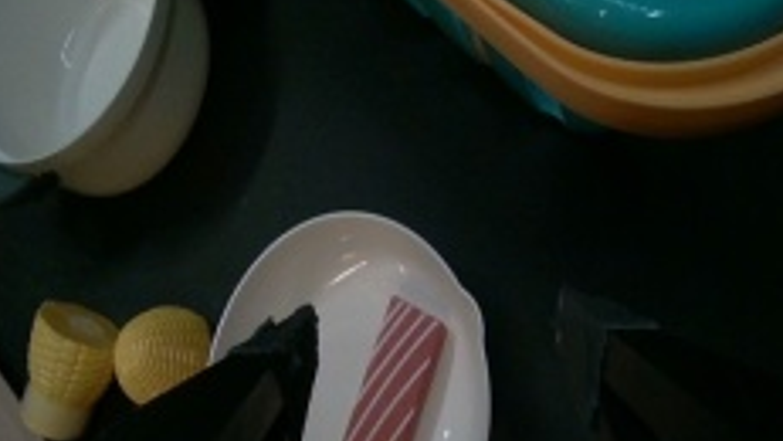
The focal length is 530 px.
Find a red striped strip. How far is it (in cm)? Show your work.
Location: (391, 422)
Opposite edges: (354, 414), (412, 433)
Size in the image = sqrt((412 - 354)**2 + (433 - 414)**2) = 61 px
Real size ~ 2.2 cm
Distance = focal length * real size / size in the image = 530 * 2.2 / 61 = 19.1 cm
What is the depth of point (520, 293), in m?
0.204
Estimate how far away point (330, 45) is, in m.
0.246
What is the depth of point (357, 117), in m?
0.235
